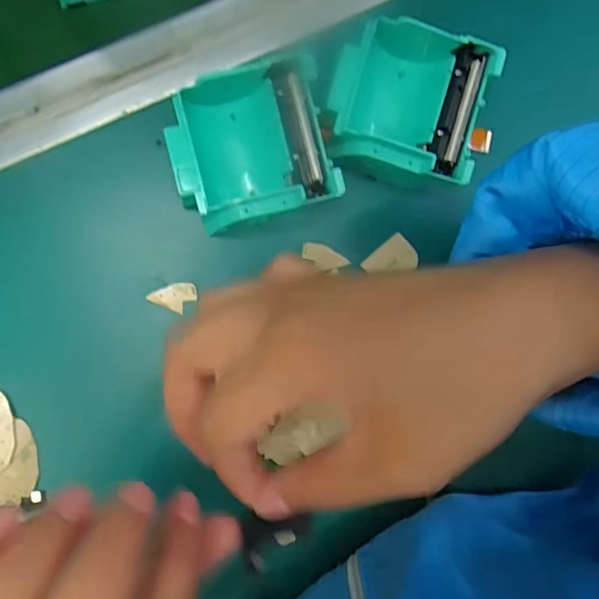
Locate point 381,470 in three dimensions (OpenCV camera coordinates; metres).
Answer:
(0.024, 0.050, 0.153)

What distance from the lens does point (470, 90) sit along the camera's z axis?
0.887ft

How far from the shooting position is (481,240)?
19.8cm

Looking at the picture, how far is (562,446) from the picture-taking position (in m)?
0.31

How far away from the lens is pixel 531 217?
0.583ft

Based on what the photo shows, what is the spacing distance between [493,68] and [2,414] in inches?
12.33

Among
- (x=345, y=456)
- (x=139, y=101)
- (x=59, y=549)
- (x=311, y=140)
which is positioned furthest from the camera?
(x=139, y=101)

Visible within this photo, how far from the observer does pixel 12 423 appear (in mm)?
277

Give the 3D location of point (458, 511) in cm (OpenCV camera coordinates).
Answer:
(8.0, 10.7, 26.3)

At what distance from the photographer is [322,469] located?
0.555ft

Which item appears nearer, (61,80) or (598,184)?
(598,184)

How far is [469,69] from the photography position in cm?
27.3

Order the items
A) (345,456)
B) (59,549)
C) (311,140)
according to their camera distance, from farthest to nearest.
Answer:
1. (311,140)
2. (345,456)
3. (59,549)

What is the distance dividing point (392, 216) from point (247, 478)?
178 mm

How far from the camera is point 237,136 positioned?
0.28m

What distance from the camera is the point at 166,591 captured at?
0.15 m

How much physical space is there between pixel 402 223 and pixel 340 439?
168 mm

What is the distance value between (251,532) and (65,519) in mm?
74

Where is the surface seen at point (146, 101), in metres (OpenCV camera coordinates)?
(-0.085, -0.110, 0.289)

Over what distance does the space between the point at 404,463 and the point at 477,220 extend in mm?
97

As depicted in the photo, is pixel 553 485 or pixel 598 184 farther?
pixel 553 485

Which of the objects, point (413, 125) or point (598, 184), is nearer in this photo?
point (598, 184)

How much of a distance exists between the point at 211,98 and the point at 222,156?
0.094ft
